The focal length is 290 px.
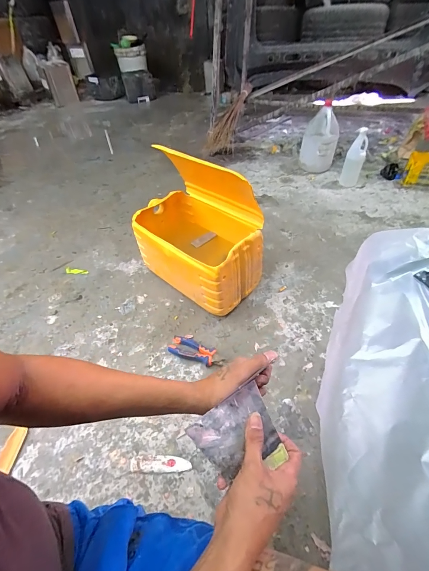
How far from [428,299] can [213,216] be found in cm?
68.1

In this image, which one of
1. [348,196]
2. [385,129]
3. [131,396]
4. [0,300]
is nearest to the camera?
[131,396]

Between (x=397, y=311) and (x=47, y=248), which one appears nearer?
(x=397, y=311)

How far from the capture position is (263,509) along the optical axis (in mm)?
291

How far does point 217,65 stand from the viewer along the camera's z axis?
4.994 ft

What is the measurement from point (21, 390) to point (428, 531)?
54.5 cm

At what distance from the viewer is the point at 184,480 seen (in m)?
0.63

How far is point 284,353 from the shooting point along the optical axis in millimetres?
825

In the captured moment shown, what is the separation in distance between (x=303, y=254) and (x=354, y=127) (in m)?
1.43

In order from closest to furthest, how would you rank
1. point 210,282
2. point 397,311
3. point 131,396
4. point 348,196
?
point 131,396 → point 397,311 → point 210,282 → point 348,196

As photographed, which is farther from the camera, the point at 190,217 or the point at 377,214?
the point at 377,214

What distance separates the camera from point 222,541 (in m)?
0.28

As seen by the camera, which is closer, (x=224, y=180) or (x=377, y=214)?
(x=224, y=180)

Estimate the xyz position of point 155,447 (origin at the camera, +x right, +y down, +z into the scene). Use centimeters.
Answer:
(-13.8, 38.4, 68.1)

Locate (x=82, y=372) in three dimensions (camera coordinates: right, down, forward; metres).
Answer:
(-0.168, 0.111, 0.368)

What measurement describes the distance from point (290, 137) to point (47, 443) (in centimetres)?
204.0

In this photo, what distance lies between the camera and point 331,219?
49.67 inches

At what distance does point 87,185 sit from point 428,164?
1.75 meters

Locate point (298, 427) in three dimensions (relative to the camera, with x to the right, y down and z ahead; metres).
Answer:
(0.201, 0.341, 0.690)

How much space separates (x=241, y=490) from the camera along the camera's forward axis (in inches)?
12.00

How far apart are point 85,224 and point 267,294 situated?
3.025ft

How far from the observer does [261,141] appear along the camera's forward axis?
1.92 m

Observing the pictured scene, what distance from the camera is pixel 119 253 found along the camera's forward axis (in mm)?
1184
